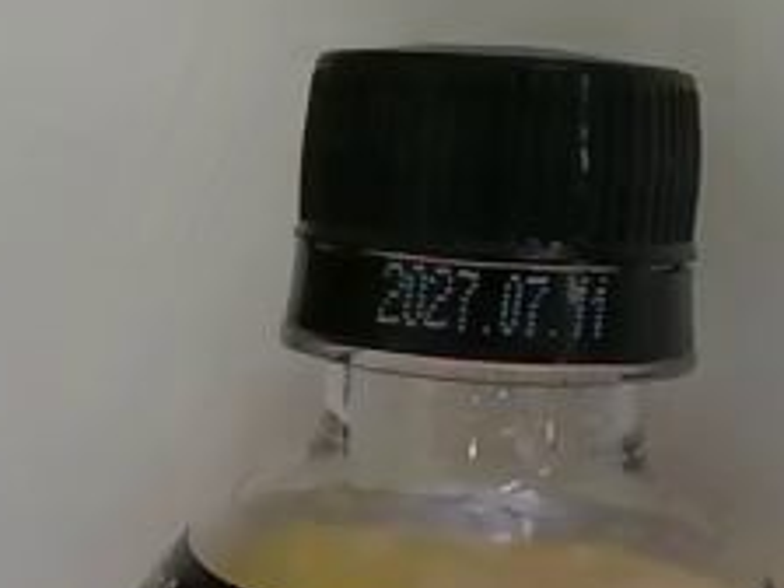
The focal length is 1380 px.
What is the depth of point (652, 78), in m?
0.111
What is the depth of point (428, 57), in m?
0.109
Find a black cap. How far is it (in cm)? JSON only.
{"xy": [474, 204], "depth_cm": 10.9}
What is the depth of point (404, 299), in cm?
11.2
